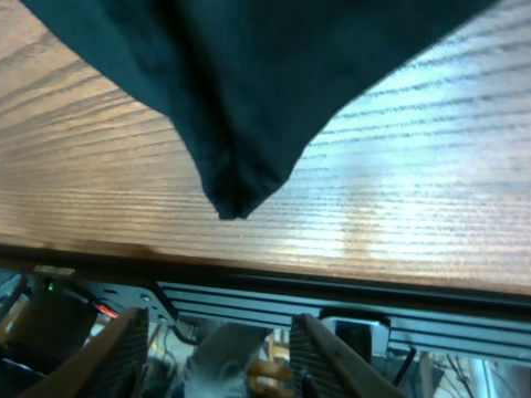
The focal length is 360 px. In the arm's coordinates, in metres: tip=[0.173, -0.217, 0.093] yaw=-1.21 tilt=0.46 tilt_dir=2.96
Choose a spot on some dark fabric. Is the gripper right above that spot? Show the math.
Dark fabric: at (248, 66)
Spot straight below the gripper: (277, 114)
Gap right in the image ≈ -0.015 m
Gap up in the image ≈ 0.020 m
Image right, in the arm's axes = (cos(yaw), sin(yaw)) = (cos(-1.21), sin(-1.21)) = (0.353, -0.936)
Image up, in the arm's axes = (-sin(yaw), cos(yaw)) = (0.936, 0.353)
Move = gap right × image right + gap up × image up = -0.015 × (0.353, -0.936) + 0.020 × (0.936, 0.353) = (0.013, 0.021) m
Goal = tip + move = (0.173, -0.217) + (0.013, 0.021) = (0.186, -0.196) m
Length of the move = √(0.013² + 0.021²) = 0.025 m
Lined up (within 0.02 m)? 0.025 ≥ 0.02, so no
